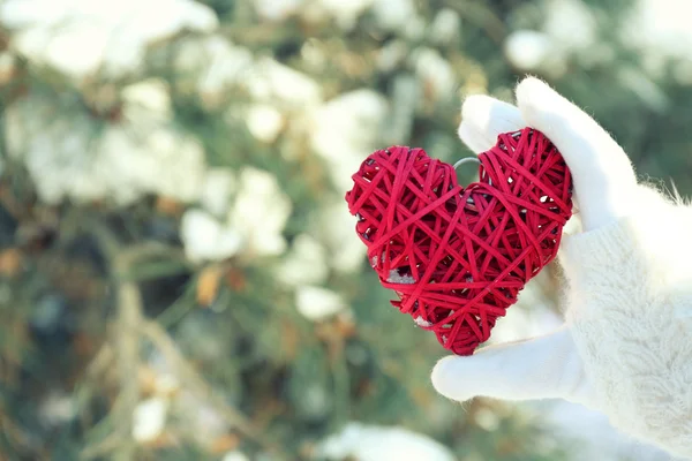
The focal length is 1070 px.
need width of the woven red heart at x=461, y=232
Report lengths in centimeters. 9.8 centimeters.
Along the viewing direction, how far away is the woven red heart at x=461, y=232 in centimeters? 48.5 centimeters.
